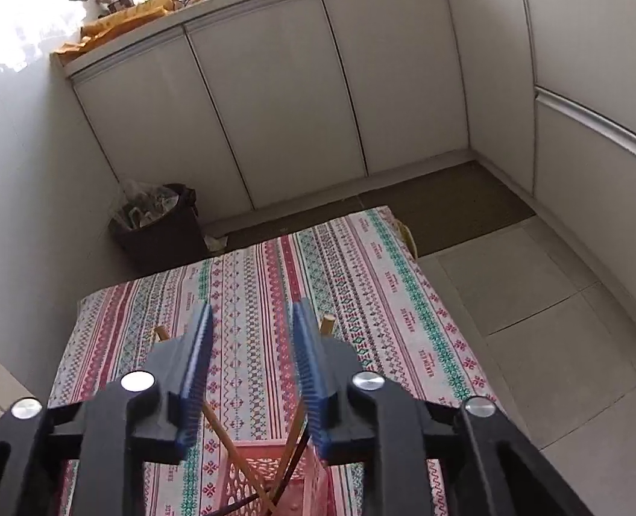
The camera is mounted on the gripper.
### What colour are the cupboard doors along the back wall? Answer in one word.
White

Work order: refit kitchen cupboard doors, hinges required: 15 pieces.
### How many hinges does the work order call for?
15 pieces

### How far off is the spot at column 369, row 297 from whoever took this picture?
20.3 inches.

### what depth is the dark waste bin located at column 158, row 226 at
36.2 inches.

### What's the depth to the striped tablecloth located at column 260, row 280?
23.3 inches.

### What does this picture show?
A gripper is held over a cloth-covered table with a basket of sticks on it, in a room with cupboards, a bin and a tiled floor.

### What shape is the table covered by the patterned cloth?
The table looks rectangular.

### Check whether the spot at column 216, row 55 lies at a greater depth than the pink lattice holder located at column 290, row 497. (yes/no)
Yes.

